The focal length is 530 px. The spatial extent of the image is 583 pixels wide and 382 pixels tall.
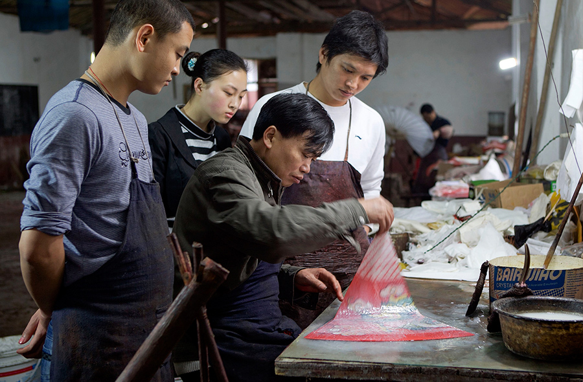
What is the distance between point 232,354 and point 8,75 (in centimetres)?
1224

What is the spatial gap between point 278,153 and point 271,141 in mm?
47

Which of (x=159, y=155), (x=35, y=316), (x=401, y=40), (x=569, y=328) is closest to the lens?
(x=569, y=328)

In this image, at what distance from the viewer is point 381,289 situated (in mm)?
1791

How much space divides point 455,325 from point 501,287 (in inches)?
7.5

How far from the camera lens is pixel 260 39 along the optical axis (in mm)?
13305

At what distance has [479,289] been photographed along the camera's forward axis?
171cm

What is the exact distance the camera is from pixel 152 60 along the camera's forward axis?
57.9 inches

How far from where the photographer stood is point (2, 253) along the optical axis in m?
6.56

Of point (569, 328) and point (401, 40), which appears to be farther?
point (401, 40)

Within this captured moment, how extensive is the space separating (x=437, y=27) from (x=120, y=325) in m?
12.6

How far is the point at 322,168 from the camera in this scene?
238 cm

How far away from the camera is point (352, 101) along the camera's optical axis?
261cm

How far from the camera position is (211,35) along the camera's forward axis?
13781mm

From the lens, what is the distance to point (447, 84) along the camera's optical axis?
12.8 meters

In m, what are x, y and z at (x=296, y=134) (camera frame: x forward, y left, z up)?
(1.69, -0.02, 0.18)

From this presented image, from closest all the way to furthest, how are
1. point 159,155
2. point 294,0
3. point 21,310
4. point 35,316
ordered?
1. point 35,316
2. point 159,155
3. point 21,310
4. point 294,0

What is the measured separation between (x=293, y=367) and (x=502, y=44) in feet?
42.0

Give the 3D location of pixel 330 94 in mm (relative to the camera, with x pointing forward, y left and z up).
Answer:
(2457, -180, 452)

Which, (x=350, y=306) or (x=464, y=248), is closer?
(x=350, y=306)

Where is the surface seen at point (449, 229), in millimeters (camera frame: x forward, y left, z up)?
(3107, -930, -227)

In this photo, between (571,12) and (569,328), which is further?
(571,12)

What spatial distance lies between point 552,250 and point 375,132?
1083 millimetres
